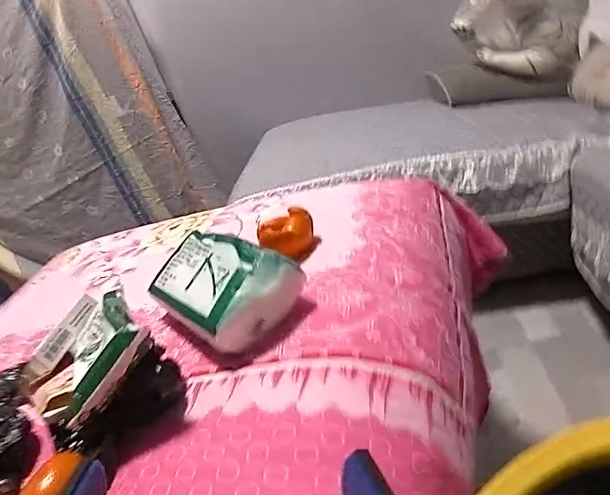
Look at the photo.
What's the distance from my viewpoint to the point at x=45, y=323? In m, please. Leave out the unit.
0.534
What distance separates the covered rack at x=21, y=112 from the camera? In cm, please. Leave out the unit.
141.3
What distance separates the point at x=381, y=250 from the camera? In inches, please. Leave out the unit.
17.1
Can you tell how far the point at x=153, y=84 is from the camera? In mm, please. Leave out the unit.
1516
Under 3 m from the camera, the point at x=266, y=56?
Yes.
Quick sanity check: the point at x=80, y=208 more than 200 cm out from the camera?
No.
